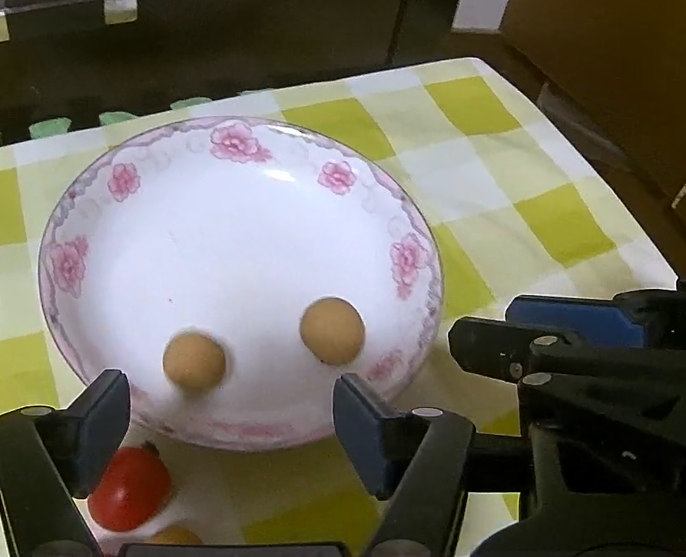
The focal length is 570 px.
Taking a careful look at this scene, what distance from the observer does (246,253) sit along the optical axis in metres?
0.283

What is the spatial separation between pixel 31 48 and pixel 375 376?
257mm

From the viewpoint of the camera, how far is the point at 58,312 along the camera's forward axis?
8.45 inches

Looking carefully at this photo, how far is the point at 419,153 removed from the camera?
0.360m

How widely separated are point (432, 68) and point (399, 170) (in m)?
0.115

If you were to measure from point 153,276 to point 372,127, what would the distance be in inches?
7.04

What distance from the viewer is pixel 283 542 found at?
0.696ft

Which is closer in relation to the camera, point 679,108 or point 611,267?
point 611,267

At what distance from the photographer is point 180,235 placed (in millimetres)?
280

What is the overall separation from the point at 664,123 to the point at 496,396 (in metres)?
0.616

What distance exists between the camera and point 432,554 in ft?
0.213

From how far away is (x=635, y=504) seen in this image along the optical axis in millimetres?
71

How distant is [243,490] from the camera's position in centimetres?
22.3

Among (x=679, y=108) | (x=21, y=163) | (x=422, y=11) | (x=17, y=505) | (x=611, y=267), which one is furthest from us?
(x=679, y=108)

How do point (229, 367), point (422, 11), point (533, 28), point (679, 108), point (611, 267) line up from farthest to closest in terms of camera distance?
point (533, 28)
point (679, 108)
point (422, 11)
point (611, 267)
point (229, 367)

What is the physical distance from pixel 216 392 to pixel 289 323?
0.162 ft

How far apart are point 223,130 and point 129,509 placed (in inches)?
7.86

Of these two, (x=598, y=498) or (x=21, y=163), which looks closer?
(x=598, y=498)

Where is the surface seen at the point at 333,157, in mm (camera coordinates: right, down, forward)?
(-5, -64, 304)

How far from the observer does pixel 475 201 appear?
347 mm

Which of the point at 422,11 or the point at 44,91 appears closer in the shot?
the point at 44,91

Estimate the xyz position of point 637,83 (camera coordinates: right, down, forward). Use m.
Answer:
(0.432, -0.265, 0.712)

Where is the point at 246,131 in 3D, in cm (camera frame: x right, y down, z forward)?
(-5.1, -7.9, 30.1)
